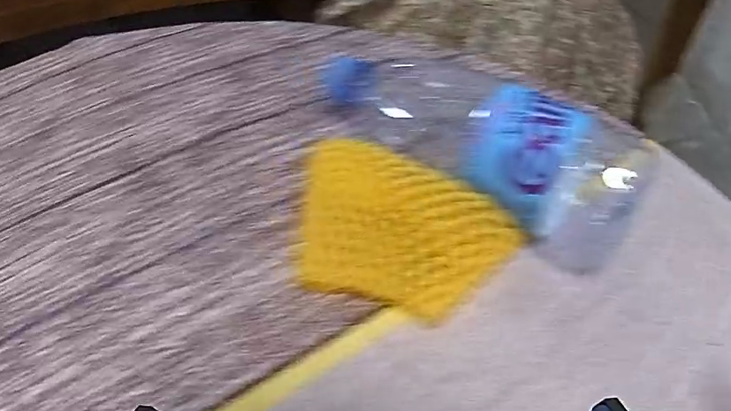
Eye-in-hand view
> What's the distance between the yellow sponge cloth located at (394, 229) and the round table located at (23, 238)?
About 19.7 cm.
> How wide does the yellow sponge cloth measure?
About 10.0 cm.
